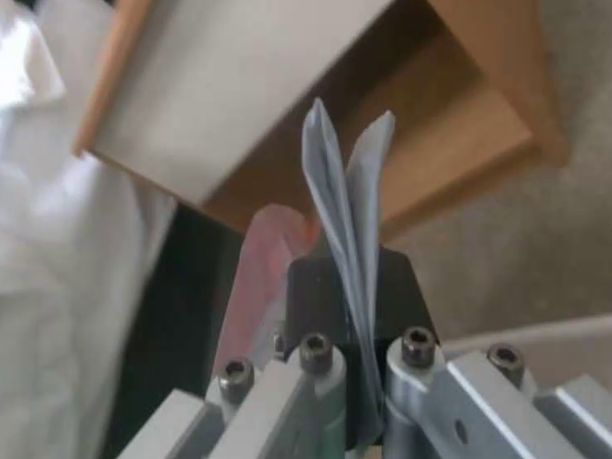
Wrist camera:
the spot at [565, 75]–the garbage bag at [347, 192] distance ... 0.510 m.
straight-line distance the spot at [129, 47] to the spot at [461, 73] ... 0.416 m.
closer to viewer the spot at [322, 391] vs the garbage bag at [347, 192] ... The spot at [322, 391].
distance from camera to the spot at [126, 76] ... 0.401 m.
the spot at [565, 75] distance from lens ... 0.498 m.
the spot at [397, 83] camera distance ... 0.636 m.
